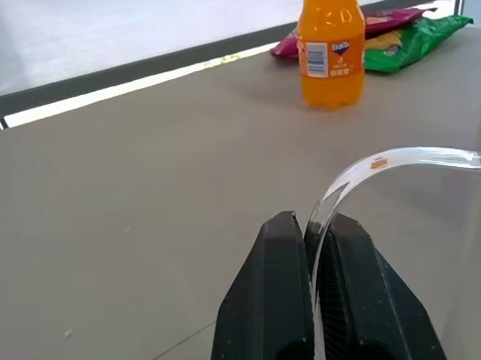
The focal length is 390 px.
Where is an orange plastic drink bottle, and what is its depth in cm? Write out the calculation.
Position in the image: (333, 44)
Edges: (298, 33), (364, 32)
Span in pixels = √((364 - 298)² + (33 - 32)²) = 66 px
Actual span ≈ 5.8 cm
Depth = focal length · actual span / span in pixels = 390 · 5.8 / 66 = 34.3 cm
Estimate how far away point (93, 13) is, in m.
0.565
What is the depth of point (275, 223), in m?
0.083
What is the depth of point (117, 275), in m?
0.212
